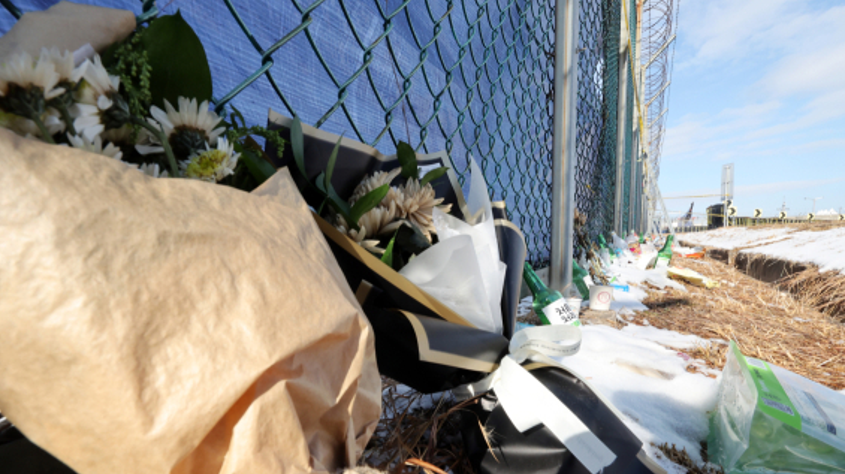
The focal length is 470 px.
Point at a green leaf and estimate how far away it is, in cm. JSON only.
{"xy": [175, 62], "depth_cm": 44.6}
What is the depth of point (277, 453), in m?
0.32
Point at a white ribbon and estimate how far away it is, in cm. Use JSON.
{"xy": [540, 398], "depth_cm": 51.7}
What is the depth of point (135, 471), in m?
0.30
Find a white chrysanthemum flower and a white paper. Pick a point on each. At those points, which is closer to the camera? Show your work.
White chrysanthemum flower: at (14, 75), depth ≈ 33.7 cm
White paper: at (482, 257), depth ≈ 61.0 cm
Depths: 33.7 < 61.0
Answer: white chrysanthemum flower
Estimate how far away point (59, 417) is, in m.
0.29
